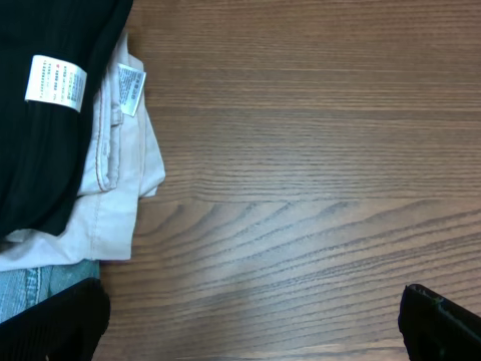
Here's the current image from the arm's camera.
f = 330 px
The straight-line distance between the gripper tips and the white tag near (56, 76) is 0.172 m.
